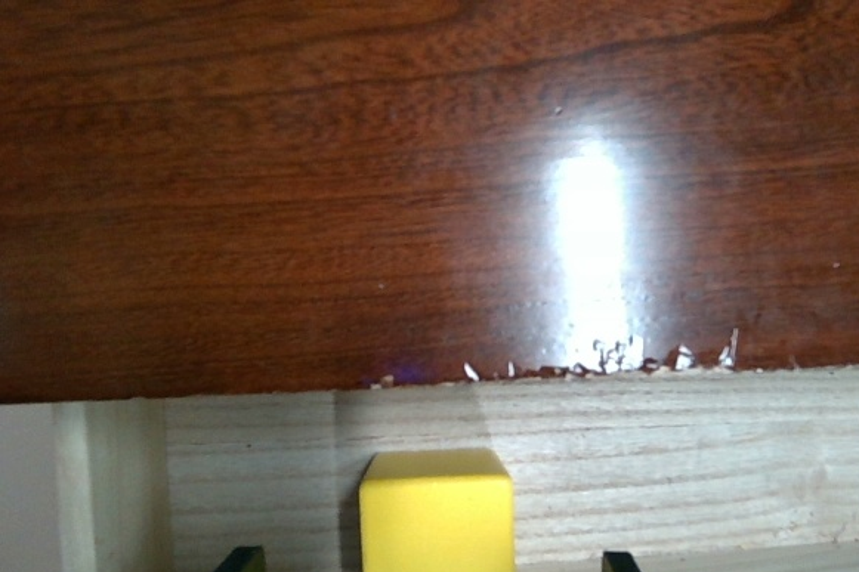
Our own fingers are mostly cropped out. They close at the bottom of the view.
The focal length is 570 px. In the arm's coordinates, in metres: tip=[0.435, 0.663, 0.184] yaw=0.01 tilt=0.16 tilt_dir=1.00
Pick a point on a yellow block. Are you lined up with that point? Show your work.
Yellow block: at (438, 540)
Going straight down, the gripper lands at: (437, 543)
Offset right in the picture ≈ 0.001 m
Offset up in the picture ≈ 0.001 m
Picture right, in the arm's axes = (cos(yaw), sin(yaw)) = (cos(0.01), sin(0.01)) = (1.000, 0.010)
Picture up, in the arm's axes = (-sin(yaw), cos(yaw)) = (-0.010, 1.000)
Move = offset right × picture right + offset up × picture up = 0.001 × (1.000, 0.010) + 0.001 × (-0.010, 1.000) = (0.001, 0.001) m
Goal = tip + move = (0.435, 0.663) + (0.001, 0.001) = (0.436, 0.664) m
Length of the move = √(0.001² + 0.001²) = 0.001 m
Lined up (within 0.02 m)? 0.001 < 0.02, so yes
